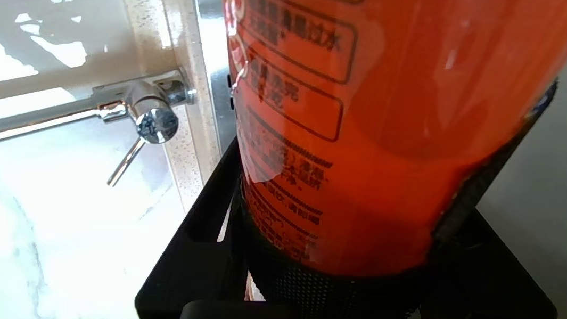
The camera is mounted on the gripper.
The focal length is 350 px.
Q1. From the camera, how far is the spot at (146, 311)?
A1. 6.7 centimeters

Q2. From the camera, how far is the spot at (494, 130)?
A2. 5.2 centimeters

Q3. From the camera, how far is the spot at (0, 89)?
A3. 40.0 centimeters

